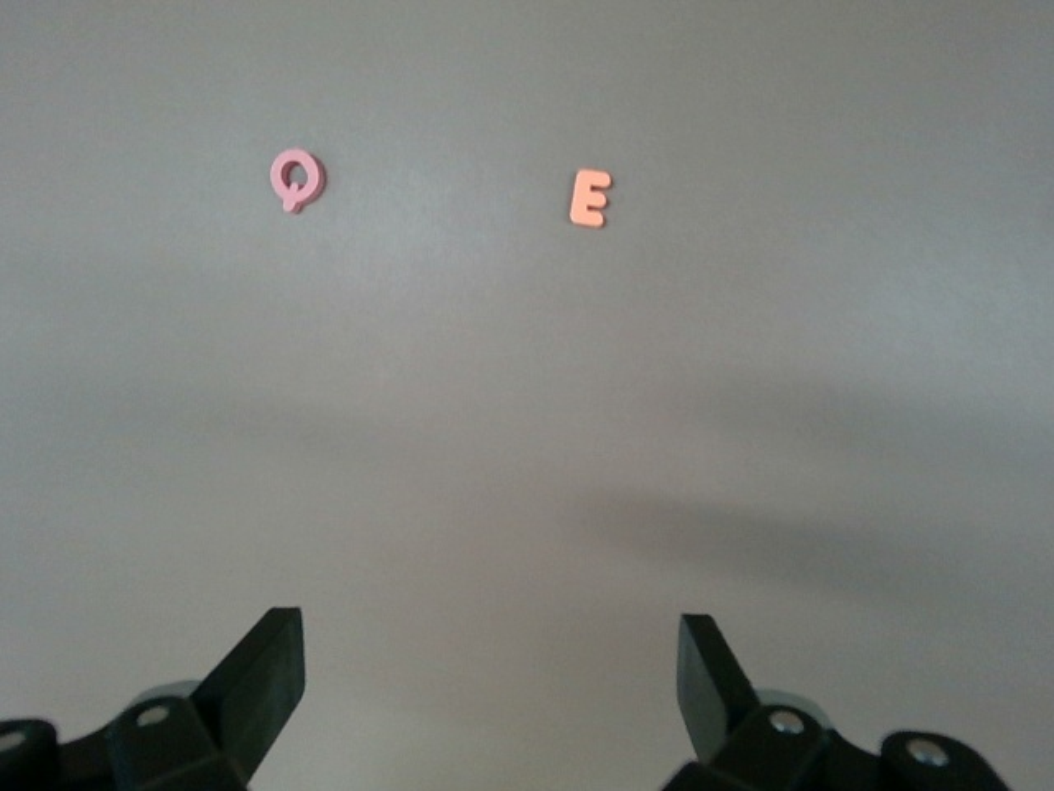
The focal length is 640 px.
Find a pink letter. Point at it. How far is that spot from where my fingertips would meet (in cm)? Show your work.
Where the fingertips would meet: at (492, 644), depth ≈ 16.4 cm
Pink letter: at (293, 193), depth ≈ 41.1 cm
Forward = object depth - fingertip depth = 41.1 - 16.4 = 24.7 cm
Right of the fingertips ≈ -14.4 cm
Down from the fingertips ≈ -19.7 cm
Distance = √(forward² + right² + down²) = √(24.7² + (-14.4)² + (-19.7)²) = 34.7 cm
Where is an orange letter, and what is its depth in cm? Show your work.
Pixel: (587, 201)
Edges: (584, 224), (595, 171)
Size in the image = √((595 - 584)² + (224 - 171)²) = 54 px
True size ≈ 3.2 cm
Depth = focal length · true size / size in the image = 640 · 3.2 / 54 = 37.9 cm
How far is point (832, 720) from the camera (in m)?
0.426
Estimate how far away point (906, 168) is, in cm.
37.2
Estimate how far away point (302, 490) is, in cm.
44.7
